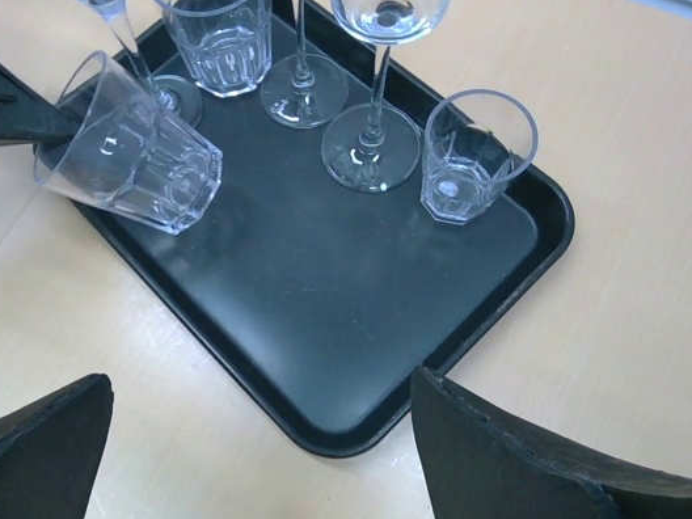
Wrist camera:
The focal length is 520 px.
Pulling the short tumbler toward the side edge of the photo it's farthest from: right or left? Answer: Left
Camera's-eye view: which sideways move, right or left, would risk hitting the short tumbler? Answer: Right
